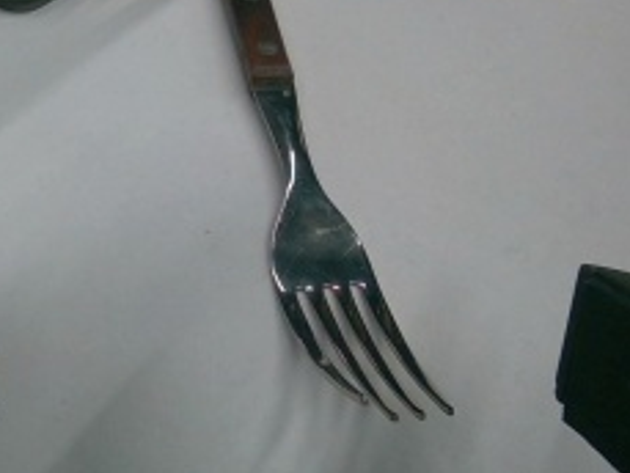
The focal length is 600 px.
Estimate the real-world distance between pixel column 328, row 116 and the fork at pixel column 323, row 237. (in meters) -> 0.048 m.
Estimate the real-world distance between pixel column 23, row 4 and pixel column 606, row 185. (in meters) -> 0.185 m.
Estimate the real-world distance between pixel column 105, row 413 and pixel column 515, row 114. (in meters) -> 0.150 m.
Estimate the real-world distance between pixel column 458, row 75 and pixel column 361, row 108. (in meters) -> 0.039 m.
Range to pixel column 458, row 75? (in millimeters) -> 203 mm.
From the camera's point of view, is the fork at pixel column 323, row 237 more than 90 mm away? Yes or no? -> Yes.
